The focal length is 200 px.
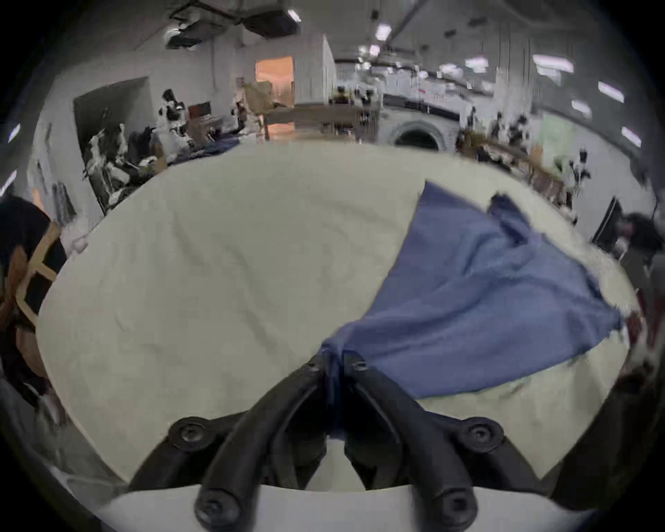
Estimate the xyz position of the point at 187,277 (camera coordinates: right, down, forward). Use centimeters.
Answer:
(-17.9, 1.3, 20.2)

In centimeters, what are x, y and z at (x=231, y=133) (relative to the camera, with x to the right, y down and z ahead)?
(-184.0, -241.4, 273.8)

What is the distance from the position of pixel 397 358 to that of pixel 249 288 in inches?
6.35

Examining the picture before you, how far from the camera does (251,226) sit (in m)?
0.28

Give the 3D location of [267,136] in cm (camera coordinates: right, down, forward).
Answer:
(-55.2, -110.5, 138.0)

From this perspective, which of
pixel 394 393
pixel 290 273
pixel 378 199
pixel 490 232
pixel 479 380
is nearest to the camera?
pixel 394 393

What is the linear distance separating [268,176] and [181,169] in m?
0.47

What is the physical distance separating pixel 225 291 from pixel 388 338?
0.559ft

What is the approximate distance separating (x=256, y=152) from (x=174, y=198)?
383 millimetres

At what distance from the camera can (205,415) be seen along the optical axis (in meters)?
0.11

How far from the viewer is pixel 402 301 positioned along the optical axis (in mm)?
186

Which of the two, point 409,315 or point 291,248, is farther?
point 291,248

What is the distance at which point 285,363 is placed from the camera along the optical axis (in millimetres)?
148

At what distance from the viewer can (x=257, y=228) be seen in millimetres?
271

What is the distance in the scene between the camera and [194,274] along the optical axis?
20.5 centimetres

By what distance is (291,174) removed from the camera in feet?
1.42

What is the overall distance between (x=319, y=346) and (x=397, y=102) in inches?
55.98

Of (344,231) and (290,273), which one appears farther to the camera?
(344,231)

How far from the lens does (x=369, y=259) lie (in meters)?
0.23

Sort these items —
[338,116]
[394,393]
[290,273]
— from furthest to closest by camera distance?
[338,116], [290,273], [394,393]

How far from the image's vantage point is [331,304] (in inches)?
7.49

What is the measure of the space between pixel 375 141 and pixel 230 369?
4.784 feet

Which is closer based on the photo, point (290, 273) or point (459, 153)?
point (290, 273)
